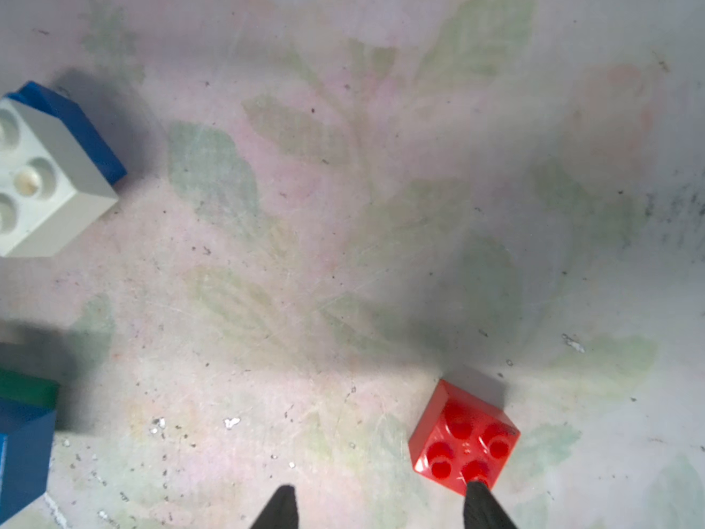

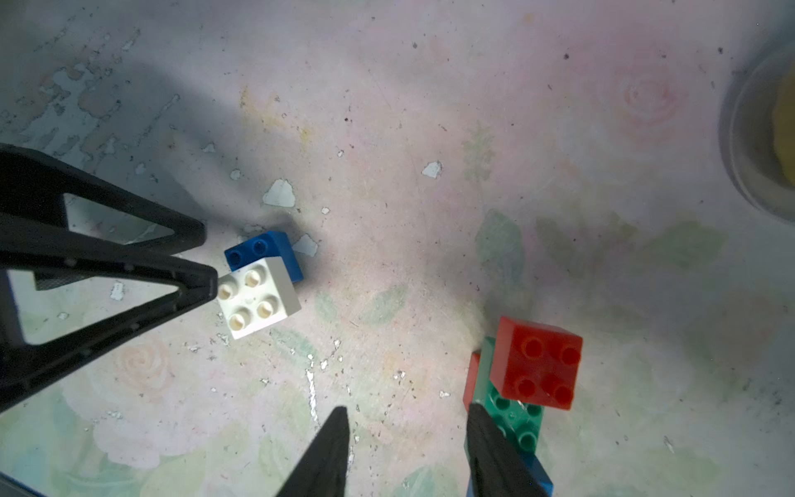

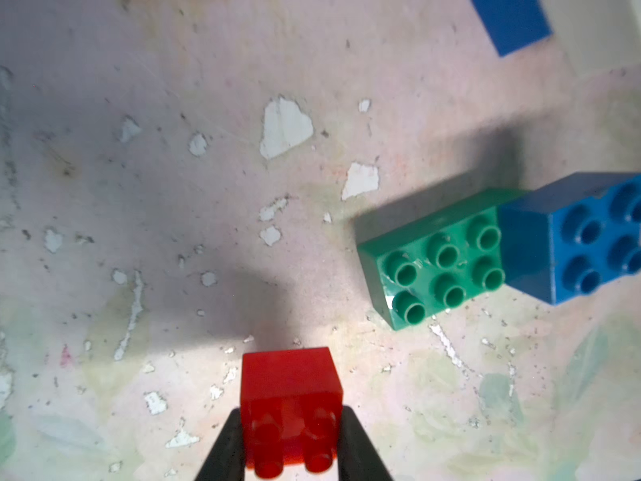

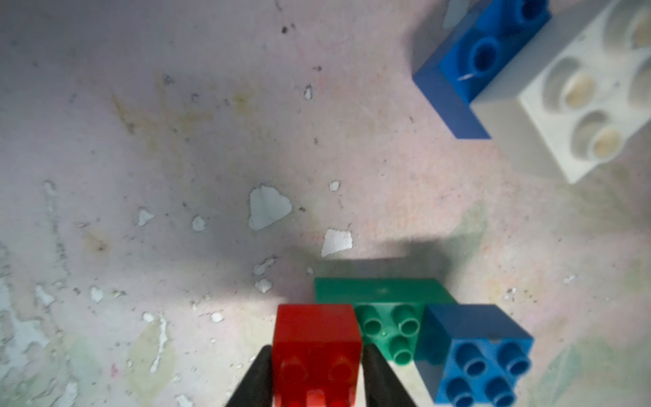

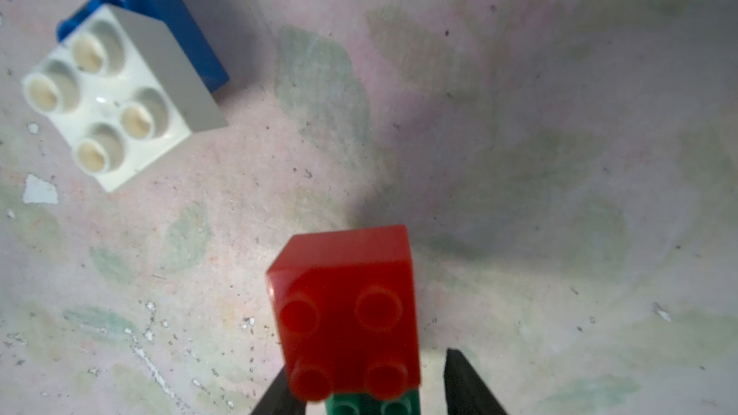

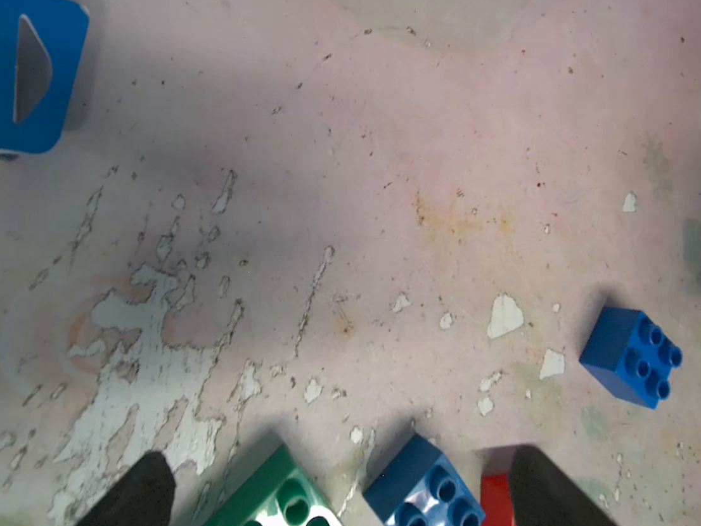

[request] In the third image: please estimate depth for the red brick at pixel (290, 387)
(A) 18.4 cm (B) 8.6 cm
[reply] B
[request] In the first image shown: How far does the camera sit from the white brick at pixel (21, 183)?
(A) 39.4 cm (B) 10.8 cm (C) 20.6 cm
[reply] B
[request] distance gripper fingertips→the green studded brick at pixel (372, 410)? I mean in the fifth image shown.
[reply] 1.4 cm.
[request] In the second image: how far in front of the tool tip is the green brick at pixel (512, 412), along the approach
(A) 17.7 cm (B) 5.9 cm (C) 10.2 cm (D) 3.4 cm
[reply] D
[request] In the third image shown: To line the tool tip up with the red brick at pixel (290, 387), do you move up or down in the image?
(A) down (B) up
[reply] B
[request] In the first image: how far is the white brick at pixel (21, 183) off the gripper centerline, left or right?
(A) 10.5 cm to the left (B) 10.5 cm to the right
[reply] A
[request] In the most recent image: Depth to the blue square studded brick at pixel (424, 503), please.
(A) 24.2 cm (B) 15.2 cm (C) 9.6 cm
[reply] B
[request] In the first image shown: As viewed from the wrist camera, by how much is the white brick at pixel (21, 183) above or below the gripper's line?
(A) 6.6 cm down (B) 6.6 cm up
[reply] B
